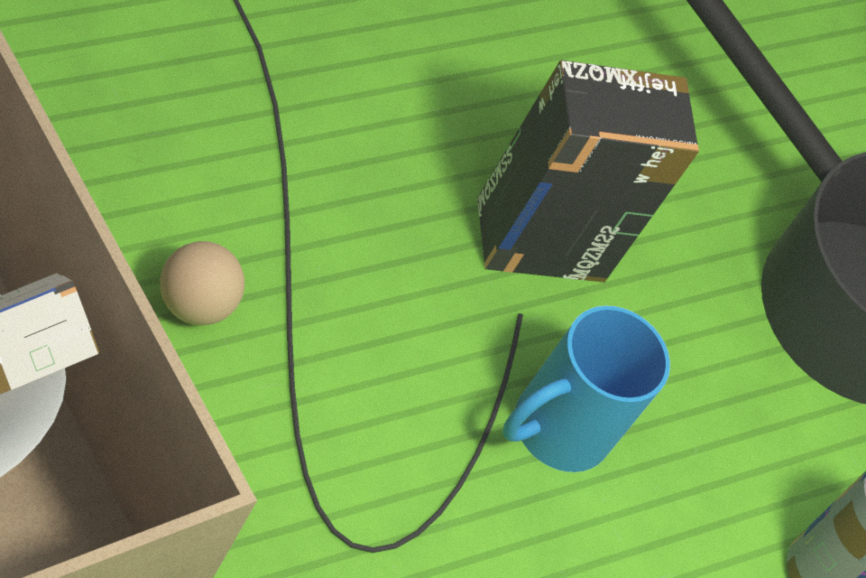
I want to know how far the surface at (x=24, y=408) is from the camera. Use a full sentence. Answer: Measured from the camera, the surface at (x=24, y=408) is 1.35 m away.
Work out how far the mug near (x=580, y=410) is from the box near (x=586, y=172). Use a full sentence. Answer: The segment joining the mug near (x=580, y=410) and the box near (x=586, y=172) has a length of 0.16 m.
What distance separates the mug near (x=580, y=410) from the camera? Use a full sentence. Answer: The depth of the mug near (x=580, y=410) is 1.52 m.
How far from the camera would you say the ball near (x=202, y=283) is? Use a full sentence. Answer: The ball near (x=202, y=283) sits 1.51 m from the camera.
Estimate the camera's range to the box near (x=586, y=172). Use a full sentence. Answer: The z-distance from the camera to the box near (x=586, y=172) is 1.56 m.
